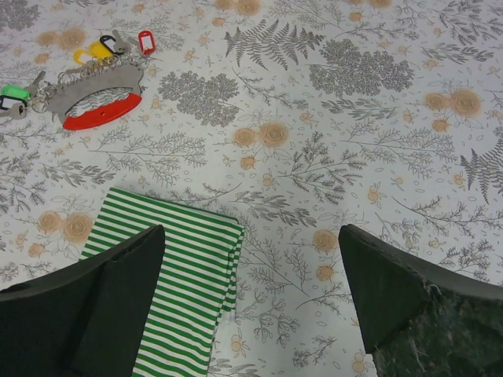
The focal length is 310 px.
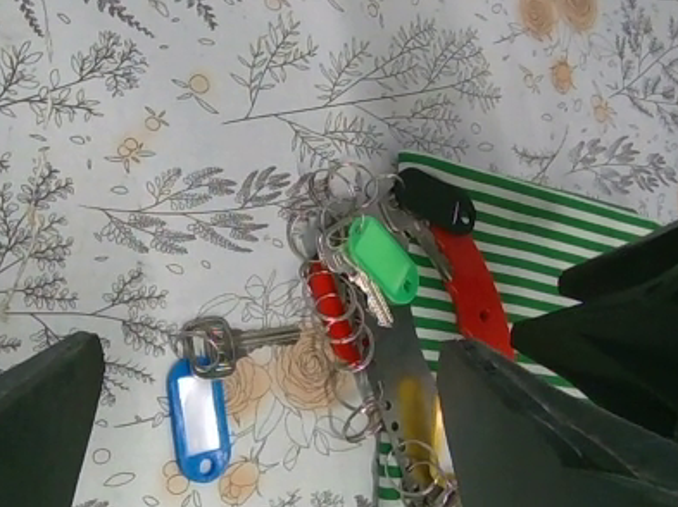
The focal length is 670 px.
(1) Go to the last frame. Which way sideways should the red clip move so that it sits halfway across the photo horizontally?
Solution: Left.
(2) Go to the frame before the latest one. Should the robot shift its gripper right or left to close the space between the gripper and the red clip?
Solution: Left.
